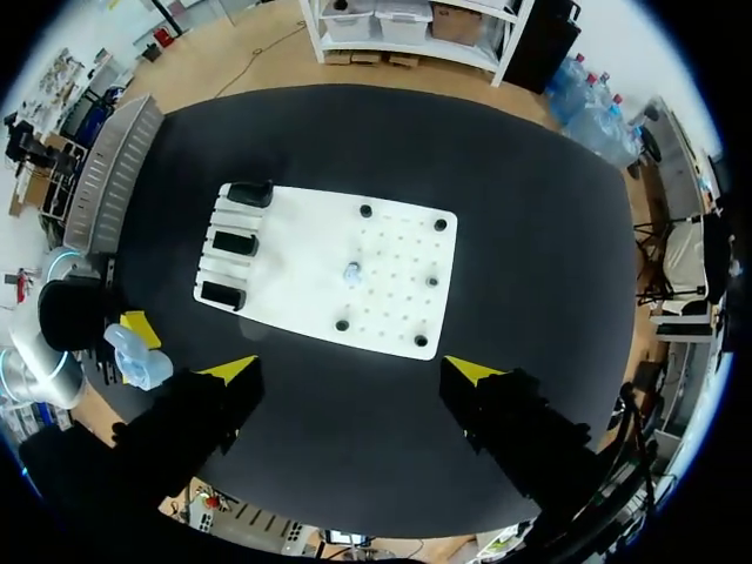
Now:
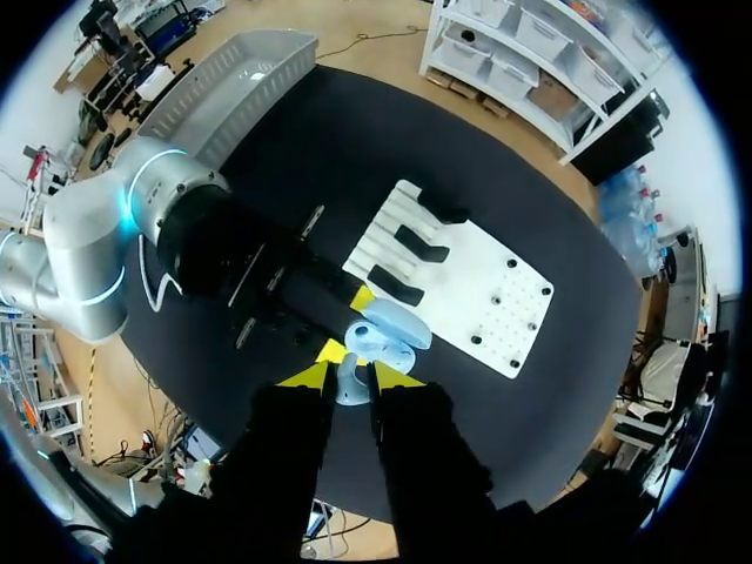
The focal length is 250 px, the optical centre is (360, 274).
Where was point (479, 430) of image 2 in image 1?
[413, 432]
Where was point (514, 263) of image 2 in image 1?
[368, 210]
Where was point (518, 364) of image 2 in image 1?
[428, 340]
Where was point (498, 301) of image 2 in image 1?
[362, 266]
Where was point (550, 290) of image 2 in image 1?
[447, 221]
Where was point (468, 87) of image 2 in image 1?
[368, 53]
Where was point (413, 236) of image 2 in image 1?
[229, 237]
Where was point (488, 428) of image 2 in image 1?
[424, 427]
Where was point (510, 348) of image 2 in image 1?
[407, 321]
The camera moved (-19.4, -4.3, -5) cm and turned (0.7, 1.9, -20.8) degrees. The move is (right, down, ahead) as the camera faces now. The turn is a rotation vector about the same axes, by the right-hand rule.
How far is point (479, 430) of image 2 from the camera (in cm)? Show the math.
Same point in image 1: (413, 432)
Lens distortion: too large to triangulate
Depth by eye: about 28.5 cm
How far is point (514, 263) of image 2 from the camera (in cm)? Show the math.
Same point in image 1: (368, 210)
Lens distortion: too large to triangulate
Depth by eye: about 29.9 cm
